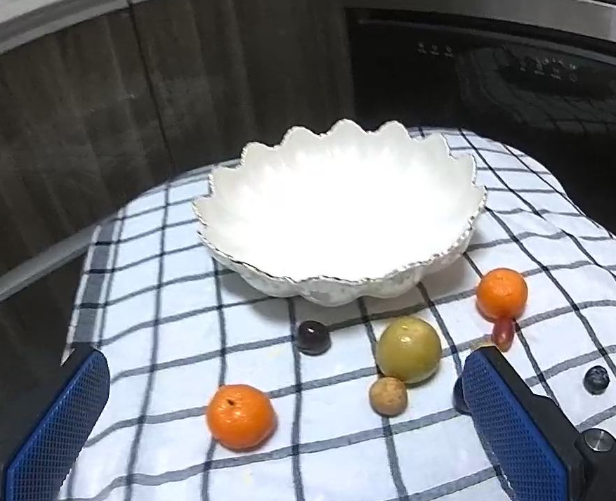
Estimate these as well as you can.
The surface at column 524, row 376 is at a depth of 286 millimetres.
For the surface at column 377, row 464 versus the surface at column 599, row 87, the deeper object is the surface at column 599, row 87.
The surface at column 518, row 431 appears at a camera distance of 81 millimetres.
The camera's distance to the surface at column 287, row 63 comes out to 751 millimetres.
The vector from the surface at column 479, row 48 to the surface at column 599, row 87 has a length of 201 millimetres.
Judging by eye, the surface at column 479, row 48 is 581 millimetres from the camera.
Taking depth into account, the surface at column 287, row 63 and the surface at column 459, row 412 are 678 millimetres apart.
